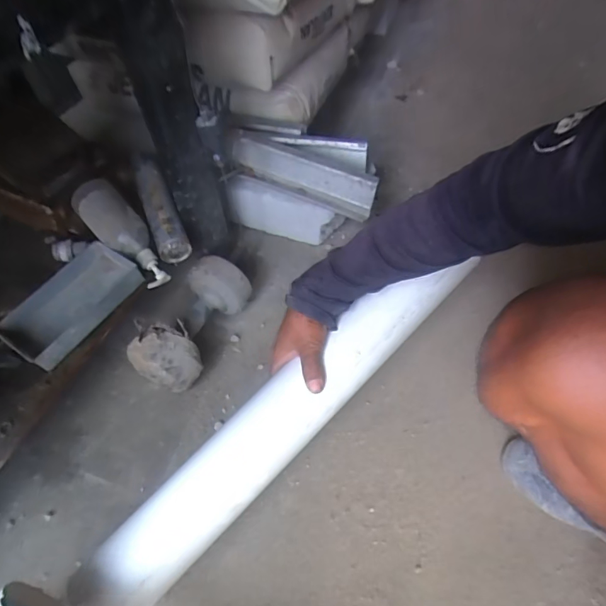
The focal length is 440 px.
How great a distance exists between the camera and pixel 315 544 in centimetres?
57.3

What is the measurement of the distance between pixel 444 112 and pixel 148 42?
38.18 inches

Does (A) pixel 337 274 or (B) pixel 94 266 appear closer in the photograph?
(A) pixel 337 274

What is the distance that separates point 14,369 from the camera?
2.095 ft

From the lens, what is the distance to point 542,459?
31.5 cm

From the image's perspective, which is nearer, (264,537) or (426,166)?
(264,537)

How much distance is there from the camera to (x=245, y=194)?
85.2cm

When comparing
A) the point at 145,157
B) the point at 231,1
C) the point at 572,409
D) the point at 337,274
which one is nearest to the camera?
the point at 572,409

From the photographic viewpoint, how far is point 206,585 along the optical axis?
554 mm

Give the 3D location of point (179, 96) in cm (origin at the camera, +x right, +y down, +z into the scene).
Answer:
(-16.8, -28.1, 59.3)

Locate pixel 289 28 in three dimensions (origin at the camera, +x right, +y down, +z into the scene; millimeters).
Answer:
(-25, -505, 801)

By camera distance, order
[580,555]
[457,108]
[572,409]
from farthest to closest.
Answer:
[457,108] > [580,555] > [572,409]

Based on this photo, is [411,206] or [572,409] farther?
[411,206]

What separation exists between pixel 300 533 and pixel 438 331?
1.266ft

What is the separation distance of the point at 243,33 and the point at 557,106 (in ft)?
3.455

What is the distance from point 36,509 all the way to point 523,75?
1.592 m

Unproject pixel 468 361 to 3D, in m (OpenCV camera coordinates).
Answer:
(0.270, 0.095, 0.710)

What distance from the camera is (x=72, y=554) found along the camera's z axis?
0.595 metres

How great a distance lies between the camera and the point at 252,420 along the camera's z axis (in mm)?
513

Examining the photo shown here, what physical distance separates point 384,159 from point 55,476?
0.904 metres

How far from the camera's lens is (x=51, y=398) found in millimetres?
622

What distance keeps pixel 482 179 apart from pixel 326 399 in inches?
11.78

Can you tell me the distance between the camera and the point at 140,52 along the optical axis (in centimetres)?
52.6
